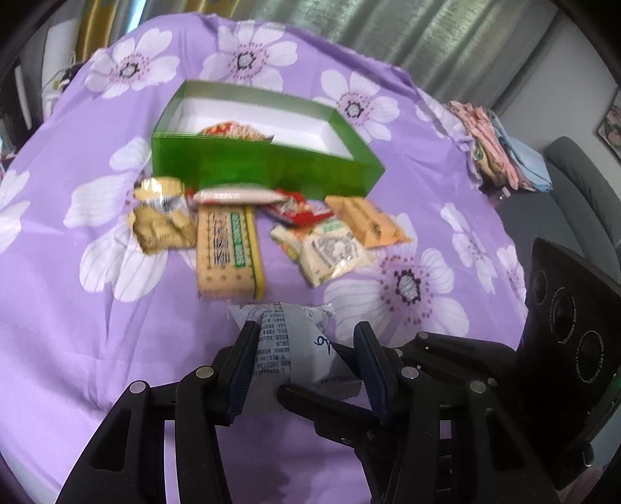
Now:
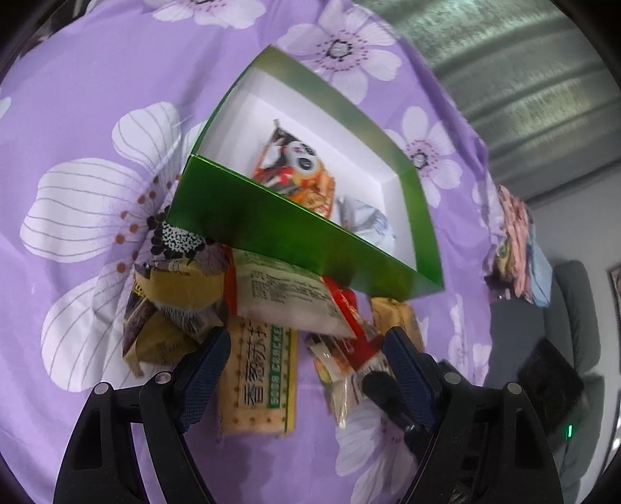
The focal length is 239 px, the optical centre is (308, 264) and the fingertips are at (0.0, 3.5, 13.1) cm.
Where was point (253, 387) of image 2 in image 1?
[220, 253]
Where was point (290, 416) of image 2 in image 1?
[257, 273]
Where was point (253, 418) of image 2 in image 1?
[224, 276]
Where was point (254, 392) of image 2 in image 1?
[222, 256]
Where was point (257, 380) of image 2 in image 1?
[223, 248]
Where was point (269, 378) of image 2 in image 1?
[233, 247]
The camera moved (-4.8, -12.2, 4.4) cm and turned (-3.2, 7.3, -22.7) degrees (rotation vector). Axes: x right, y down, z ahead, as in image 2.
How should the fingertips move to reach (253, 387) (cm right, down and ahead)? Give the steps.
Match in image 1: (220, 253)
Lens distortion: too large to triangulate
Depth by eye ≈ 12.6 cm
Right of the camera ≈ -3.3 cm
Down from the camera ≈ 7.3 cm
From the fingertips = (right, down, depth) - fingertips = (-3.3, 7.3, 12.6) - (0.0, 3.5, 13.1) = (-3.3, 3.8, -0.5) cm
Would closing now pinch that exact spot? no
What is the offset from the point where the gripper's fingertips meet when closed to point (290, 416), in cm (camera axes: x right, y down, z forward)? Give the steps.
Match in image 1: (257, 273)
Lens distortion: too large to triangulate
Depth by eye ≈ 13.4 cm
Right of the camera ≈ -1.2 cm
Down from the camera ≈ 10.0 cm
From the fingertips = (right, down, depth) - fingertips = (-1.2, 10.0, 13.4) - (0.0, 3.5, 13.1) = (-1.2, 6.5, 0.3) cm
Would closing now pinch that exact spot? no
